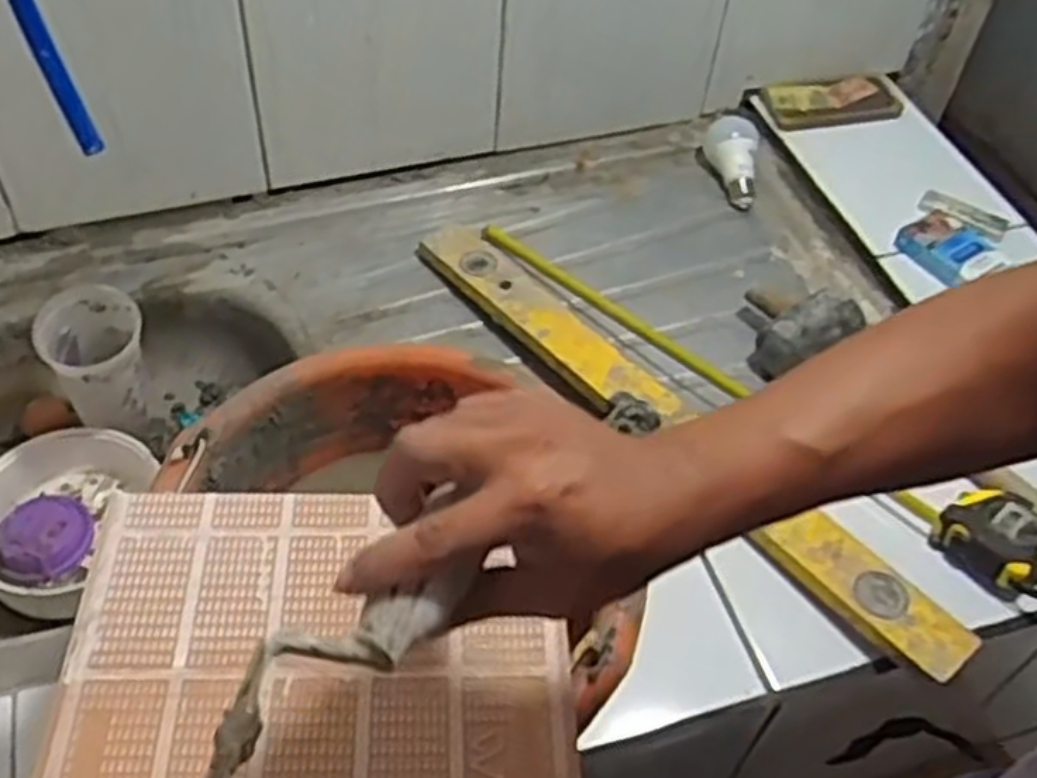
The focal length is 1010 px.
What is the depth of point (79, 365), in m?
0.868
